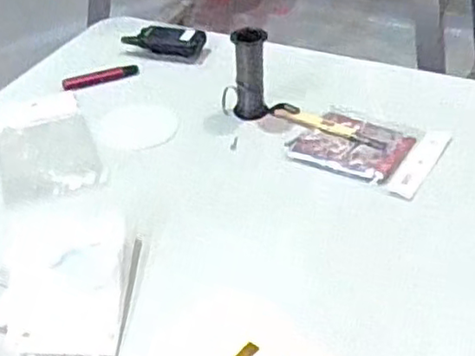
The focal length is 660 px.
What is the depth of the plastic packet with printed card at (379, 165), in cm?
86.1
